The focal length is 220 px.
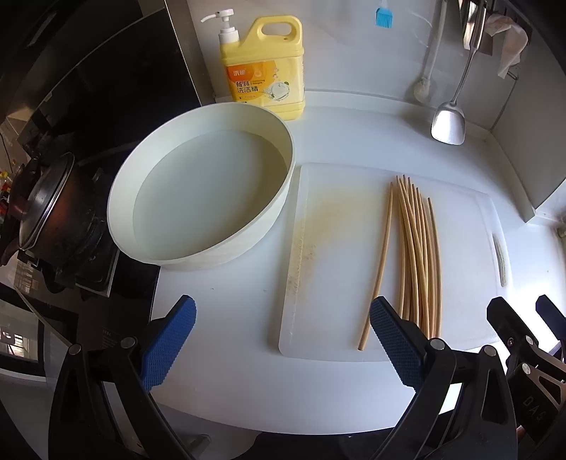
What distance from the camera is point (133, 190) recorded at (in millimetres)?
301

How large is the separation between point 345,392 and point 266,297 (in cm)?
14.9

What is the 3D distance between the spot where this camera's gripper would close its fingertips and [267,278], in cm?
13.3

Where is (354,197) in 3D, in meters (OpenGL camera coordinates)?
(0.100, 0.055, -0.289)

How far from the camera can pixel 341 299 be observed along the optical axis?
0.233 metres

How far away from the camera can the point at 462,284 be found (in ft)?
0.721

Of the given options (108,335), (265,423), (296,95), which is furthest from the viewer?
(296,95)

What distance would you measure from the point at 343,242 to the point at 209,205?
18.6 cm

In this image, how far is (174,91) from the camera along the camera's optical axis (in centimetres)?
31.1

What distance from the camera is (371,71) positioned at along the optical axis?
0.322 meters

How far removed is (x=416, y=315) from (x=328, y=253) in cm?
13.1

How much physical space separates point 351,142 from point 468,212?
0.805 ft

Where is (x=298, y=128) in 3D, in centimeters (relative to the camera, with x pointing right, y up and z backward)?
(2.9, 20.5, -37.6)

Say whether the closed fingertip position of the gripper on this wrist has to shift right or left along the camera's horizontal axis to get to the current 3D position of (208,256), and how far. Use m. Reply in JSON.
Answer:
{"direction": "left", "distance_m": 0.075}

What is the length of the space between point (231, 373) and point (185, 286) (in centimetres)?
12.8

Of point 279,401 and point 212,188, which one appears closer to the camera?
point 279,401

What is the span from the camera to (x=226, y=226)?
0.270 metres

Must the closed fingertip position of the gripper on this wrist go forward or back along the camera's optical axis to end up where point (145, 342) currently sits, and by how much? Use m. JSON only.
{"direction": "back", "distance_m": 0.066}

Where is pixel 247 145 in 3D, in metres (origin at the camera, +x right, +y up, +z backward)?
(-0.058, 0.150, -0.332)

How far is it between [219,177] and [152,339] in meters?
0.276

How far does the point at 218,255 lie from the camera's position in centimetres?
21.9

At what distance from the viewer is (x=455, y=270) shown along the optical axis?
23.0 cm

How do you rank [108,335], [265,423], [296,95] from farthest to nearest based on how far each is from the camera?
1. [296,95]
2. [108,335]
3. [265,423]

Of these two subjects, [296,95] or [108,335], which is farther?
[296,95]

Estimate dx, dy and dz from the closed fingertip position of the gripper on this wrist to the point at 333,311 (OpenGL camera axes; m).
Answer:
(0.057, -0.049, -0.098)

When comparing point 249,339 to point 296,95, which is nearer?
point 249,339

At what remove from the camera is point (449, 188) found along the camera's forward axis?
0.287 meters
